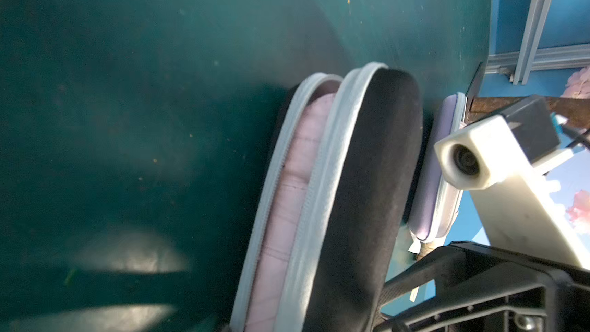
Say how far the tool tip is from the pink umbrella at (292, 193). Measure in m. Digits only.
0.051
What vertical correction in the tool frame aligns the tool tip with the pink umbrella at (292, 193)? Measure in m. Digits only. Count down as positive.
-0.048
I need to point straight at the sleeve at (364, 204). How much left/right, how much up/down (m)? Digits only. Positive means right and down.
(0.018, -0.049)
